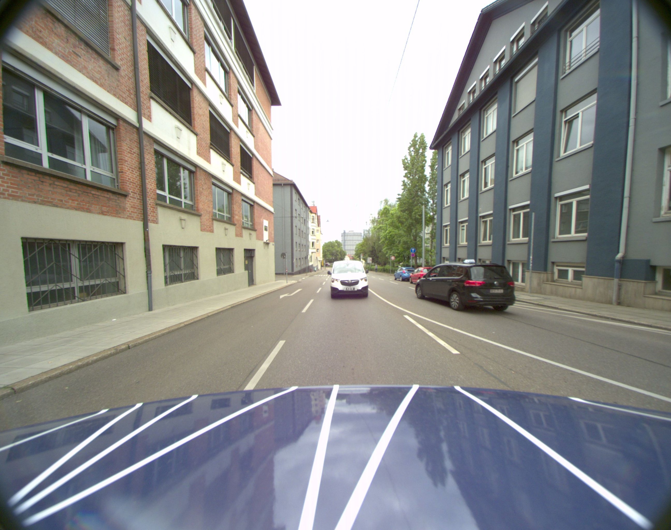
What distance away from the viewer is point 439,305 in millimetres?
9528

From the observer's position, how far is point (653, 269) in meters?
7.88

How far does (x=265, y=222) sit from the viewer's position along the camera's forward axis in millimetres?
21289

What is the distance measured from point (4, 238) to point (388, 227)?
144 ft

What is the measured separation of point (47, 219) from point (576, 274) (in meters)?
18.2

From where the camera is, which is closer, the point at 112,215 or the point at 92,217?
the point at 92,217

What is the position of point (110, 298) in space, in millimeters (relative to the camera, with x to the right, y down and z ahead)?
(-6700, 912, 6984)

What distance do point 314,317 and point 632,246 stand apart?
11.5 metres

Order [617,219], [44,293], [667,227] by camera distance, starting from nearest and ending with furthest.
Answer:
[44,293]
[667,227]
[617,219]

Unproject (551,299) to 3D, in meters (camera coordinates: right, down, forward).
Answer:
(10.12, 1.48, 11.12)

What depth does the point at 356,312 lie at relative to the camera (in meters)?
8.24

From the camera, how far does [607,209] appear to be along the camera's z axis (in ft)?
29.4

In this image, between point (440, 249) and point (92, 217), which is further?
point (440, 249)

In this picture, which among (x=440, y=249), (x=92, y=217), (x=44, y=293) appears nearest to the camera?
(x=44, y=293)

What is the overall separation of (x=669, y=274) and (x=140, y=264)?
17.3 m

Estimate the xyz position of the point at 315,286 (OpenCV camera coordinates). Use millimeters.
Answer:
(-1812, 1546, 19775)

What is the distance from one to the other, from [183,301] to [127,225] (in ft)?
12.4

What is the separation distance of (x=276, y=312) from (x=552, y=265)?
13256mm

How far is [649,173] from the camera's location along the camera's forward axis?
7912 mm

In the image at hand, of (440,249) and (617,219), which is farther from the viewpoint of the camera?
(440,249)

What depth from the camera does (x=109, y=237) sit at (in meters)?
6.71

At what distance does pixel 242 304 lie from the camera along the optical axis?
34.8 feet

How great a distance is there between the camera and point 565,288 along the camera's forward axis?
10.6 metres
